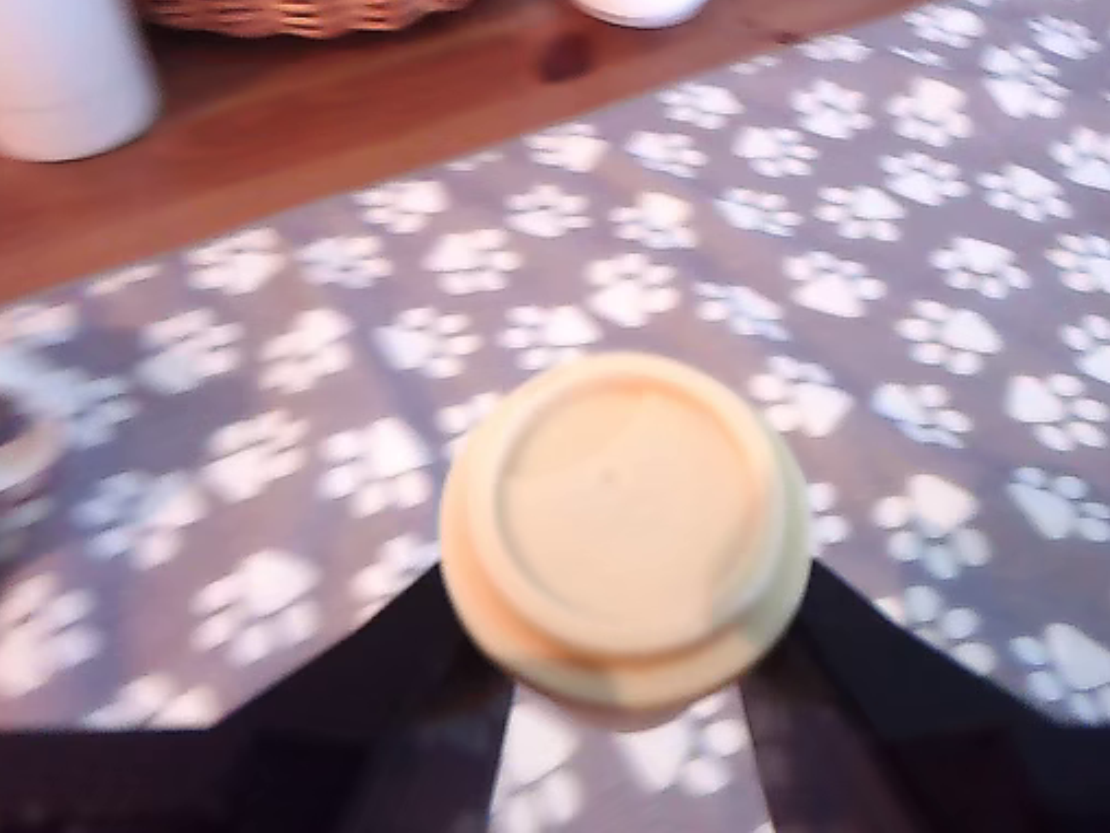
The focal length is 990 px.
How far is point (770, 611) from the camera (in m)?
0.09
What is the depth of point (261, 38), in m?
0.46
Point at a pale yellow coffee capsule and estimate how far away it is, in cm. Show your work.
Location: (623, 525)
Edges: (490, 656), (759, 413)
Apparent size = sqrt((759 - 490)^2 + (656 - 413)^2) = 363 px
True size ≈ 3.1 cm
Distance from the camera = focal length * true size / apparent size = 990 * 3.1 / 363 = 8.5 cm
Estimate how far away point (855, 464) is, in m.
0.30
